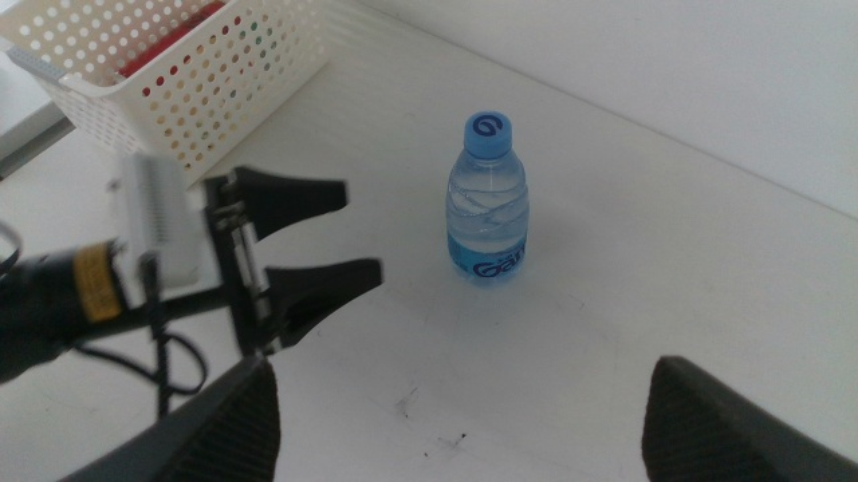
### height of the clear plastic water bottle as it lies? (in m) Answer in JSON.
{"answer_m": 0.170}

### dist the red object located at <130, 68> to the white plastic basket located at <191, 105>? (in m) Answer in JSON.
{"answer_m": 0.163}

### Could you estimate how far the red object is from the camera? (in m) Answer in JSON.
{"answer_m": 0.659}

